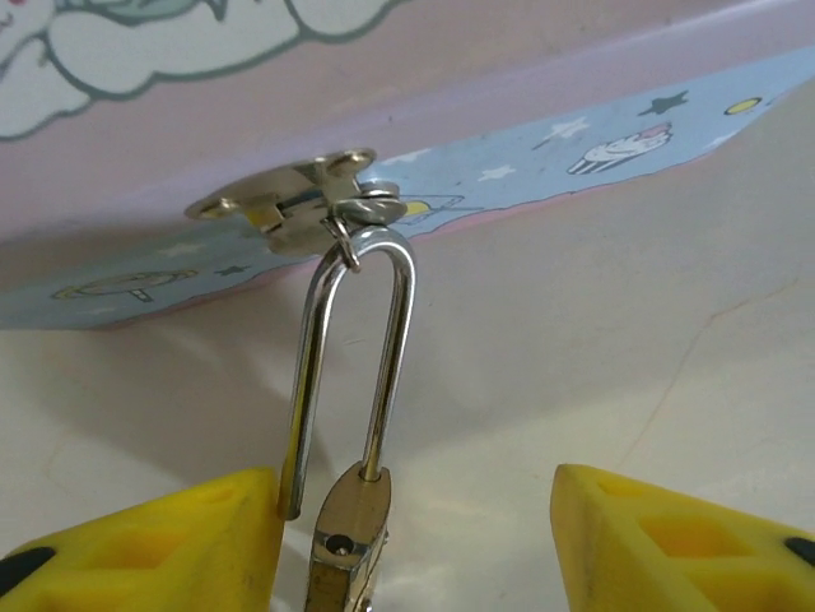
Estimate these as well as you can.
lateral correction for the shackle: Left: 7 mm.
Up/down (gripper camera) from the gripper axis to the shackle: Up.
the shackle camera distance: 76 mm.
